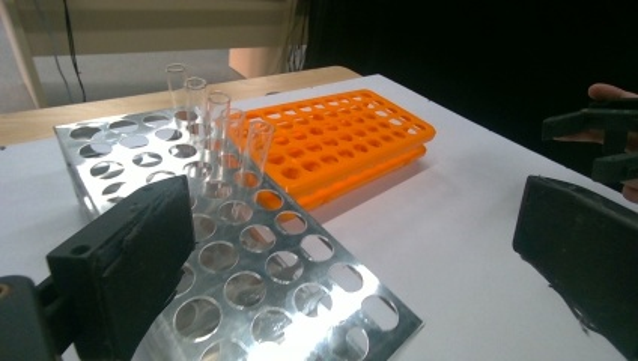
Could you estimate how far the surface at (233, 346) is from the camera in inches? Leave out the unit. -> 5.1
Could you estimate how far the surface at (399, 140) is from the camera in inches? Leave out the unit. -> 14.2
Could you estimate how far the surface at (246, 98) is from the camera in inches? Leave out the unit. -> 20.4
